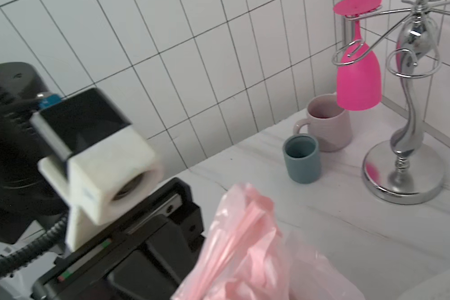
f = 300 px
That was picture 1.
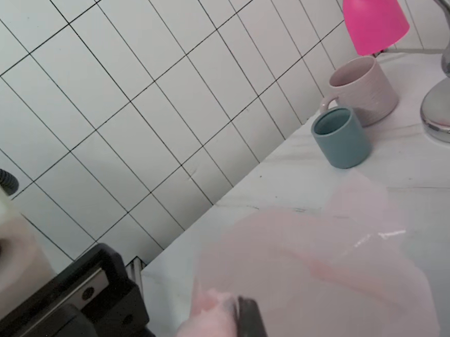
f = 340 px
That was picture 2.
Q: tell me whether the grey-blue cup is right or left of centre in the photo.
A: Right.
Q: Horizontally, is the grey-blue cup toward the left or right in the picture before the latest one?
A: Right.
